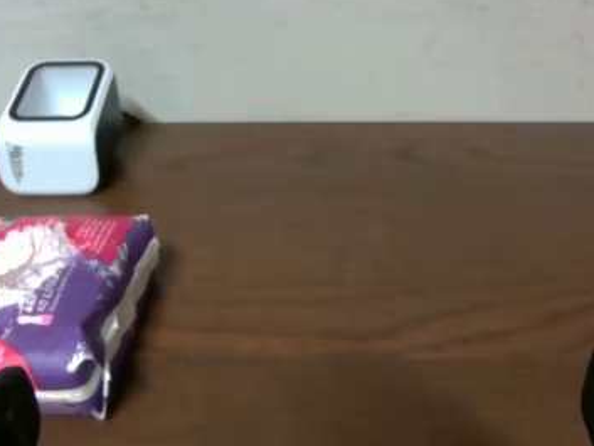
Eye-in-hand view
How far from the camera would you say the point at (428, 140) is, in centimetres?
56.4cm
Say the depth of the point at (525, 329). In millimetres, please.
338mm
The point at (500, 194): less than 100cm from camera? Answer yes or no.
yes
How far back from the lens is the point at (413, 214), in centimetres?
44.8cm
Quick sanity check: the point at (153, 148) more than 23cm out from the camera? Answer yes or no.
yes
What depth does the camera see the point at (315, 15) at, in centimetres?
53.6cm
